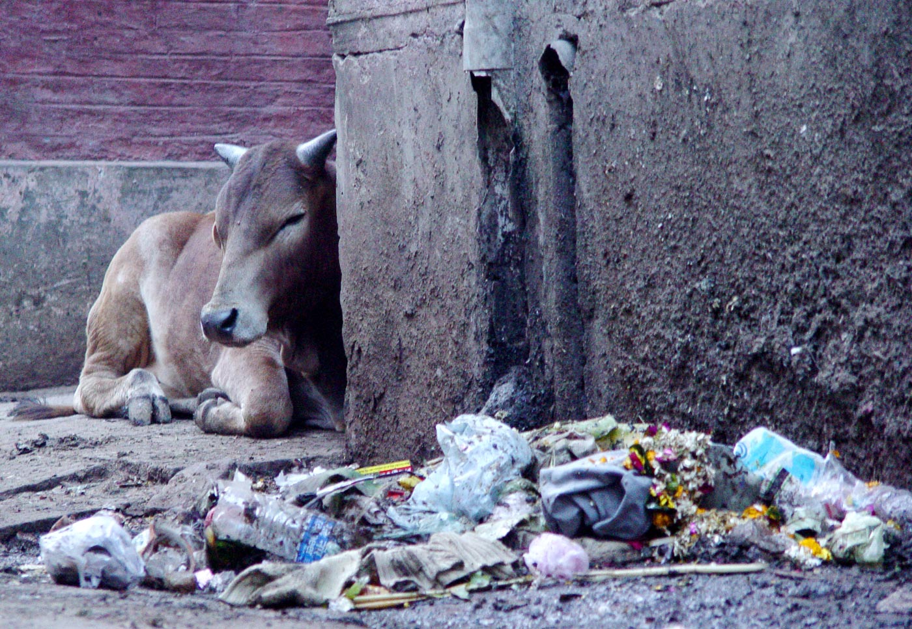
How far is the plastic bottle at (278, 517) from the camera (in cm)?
570.3
